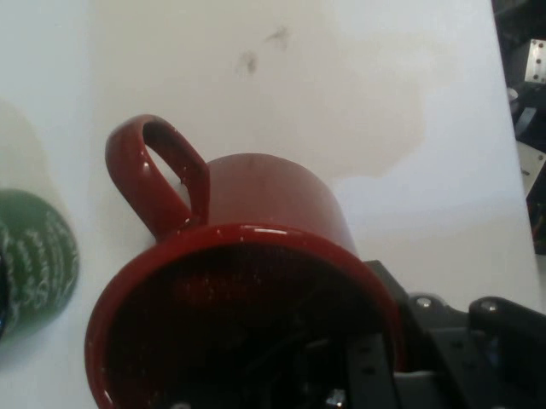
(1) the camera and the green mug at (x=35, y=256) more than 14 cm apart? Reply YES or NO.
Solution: YES.
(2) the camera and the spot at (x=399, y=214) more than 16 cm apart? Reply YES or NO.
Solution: YES.
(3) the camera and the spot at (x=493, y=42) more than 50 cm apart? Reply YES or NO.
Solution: NO.
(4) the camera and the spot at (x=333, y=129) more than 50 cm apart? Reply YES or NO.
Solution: NO.
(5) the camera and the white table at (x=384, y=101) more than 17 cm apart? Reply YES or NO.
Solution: YES.
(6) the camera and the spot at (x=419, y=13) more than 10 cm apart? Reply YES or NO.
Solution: YES.
